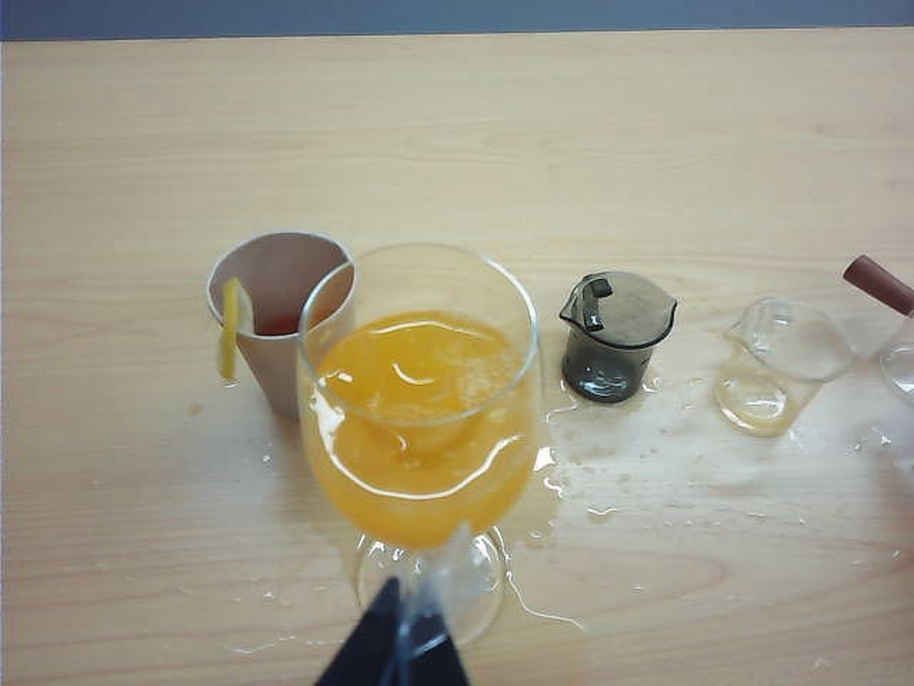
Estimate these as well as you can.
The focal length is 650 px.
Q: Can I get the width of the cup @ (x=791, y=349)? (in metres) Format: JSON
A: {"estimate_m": 0.067}
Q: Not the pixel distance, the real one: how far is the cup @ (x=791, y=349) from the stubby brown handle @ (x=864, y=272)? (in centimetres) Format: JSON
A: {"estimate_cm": 6.5}
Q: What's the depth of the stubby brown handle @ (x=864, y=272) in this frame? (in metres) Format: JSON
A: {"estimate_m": 0.416}
